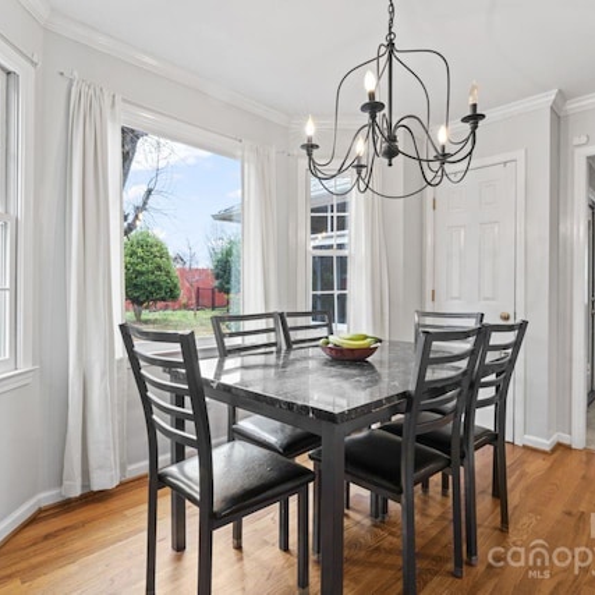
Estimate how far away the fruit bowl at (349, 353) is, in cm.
210.0
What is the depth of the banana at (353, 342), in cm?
213.3
